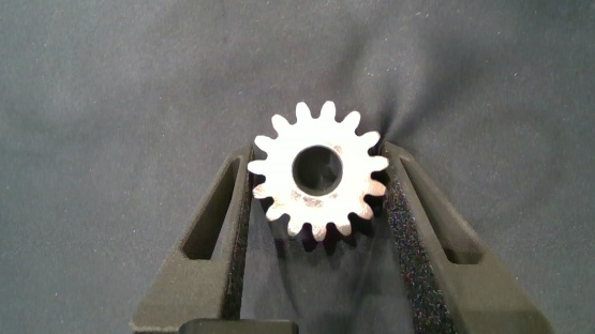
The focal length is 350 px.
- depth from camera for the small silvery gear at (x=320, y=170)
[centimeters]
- It's roughly 12.0 cm from the lens.
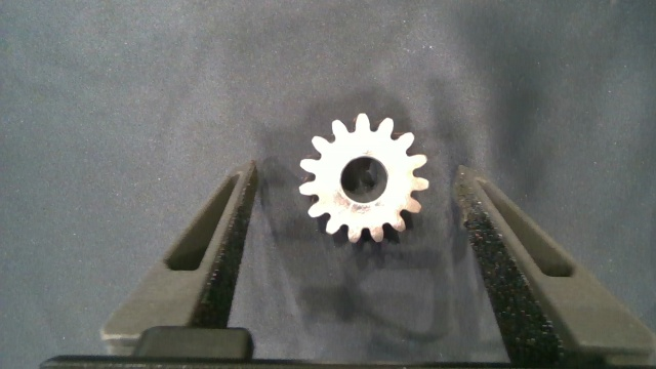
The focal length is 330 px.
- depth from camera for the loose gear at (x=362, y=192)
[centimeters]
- It's roughly 12.4 cm from the lens.
